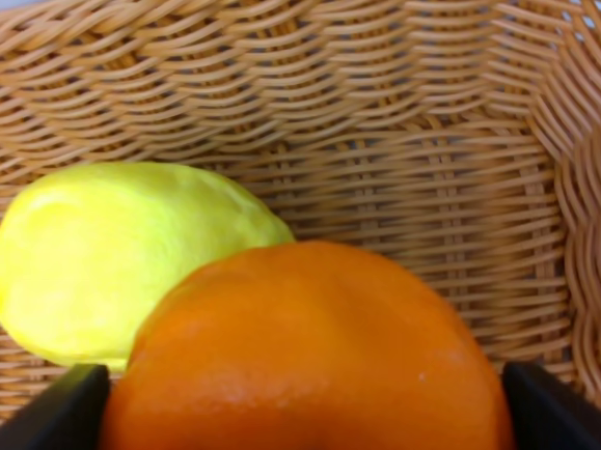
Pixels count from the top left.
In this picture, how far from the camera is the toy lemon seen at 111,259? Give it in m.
0.157 m
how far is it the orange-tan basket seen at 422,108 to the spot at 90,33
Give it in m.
0.098 m
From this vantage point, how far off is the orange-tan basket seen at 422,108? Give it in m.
0.193 m
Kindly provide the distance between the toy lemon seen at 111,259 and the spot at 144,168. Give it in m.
0.027 m
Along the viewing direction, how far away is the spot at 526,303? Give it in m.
0.183 m
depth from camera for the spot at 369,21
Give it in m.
0.166 m
